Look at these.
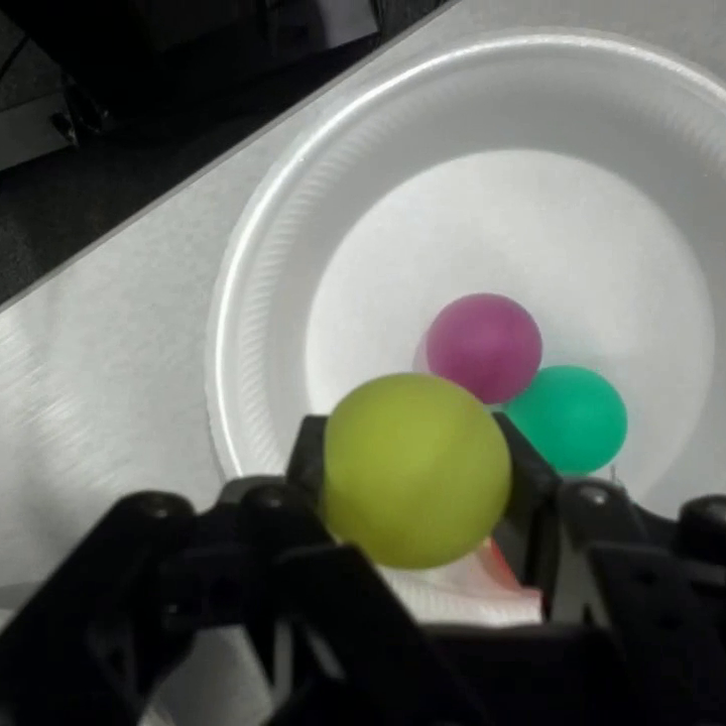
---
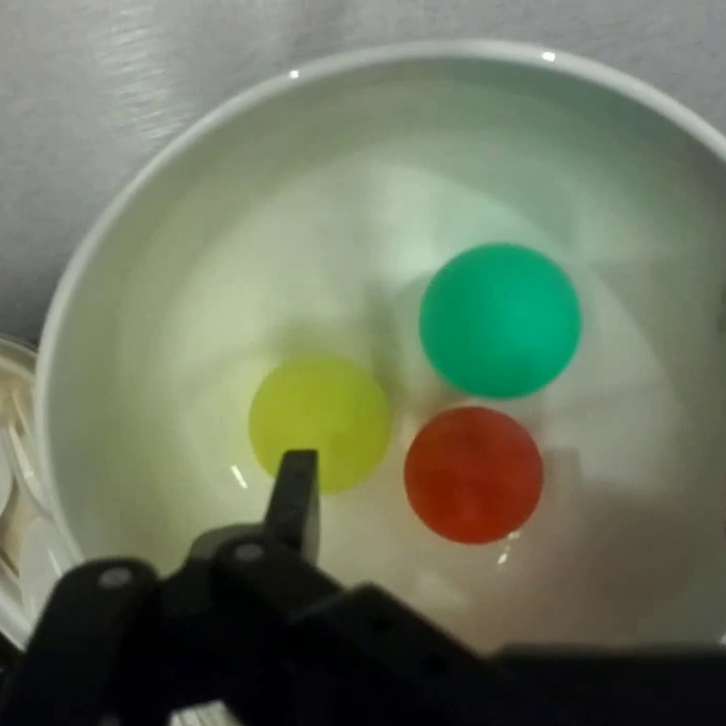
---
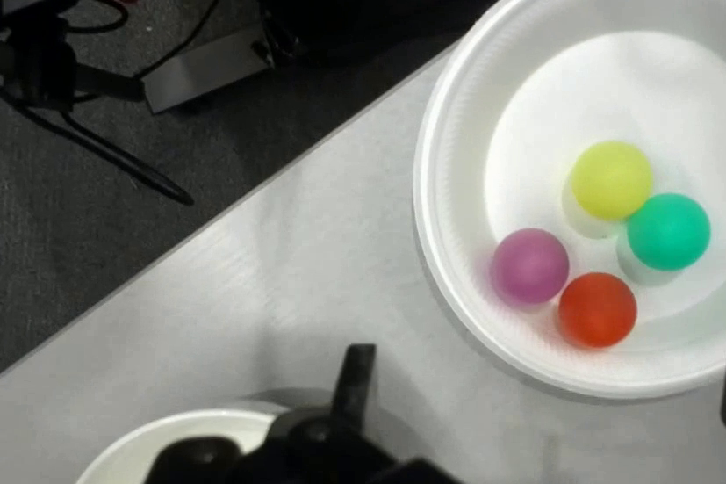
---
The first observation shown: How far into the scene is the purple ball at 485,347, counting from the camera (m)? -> 0.249 metres
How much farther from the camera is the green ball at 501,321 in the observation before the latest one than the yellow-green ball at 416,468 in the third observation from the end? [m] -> 0.050 metres
